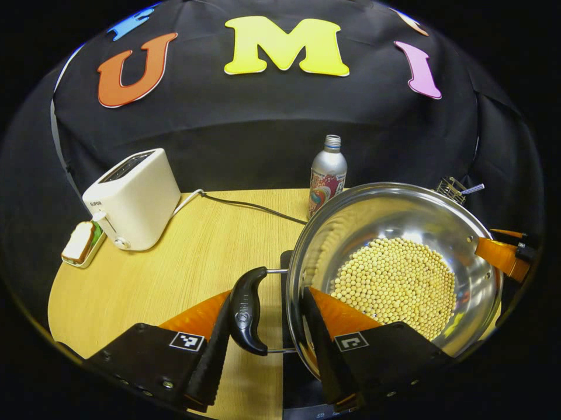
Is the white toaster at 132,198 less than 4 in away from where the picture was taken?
No

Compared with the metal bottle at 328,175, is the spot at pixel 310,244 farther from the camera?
No

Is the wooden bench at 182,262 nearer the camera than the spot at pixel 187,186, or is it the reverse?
The wooden bench at 182,262

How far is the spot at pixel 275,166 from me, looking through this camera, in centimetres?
58.1 cm

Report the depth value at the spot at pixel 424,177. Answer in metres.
0.610 m

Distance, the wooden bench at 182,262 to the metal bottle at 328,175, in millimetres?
289 mm

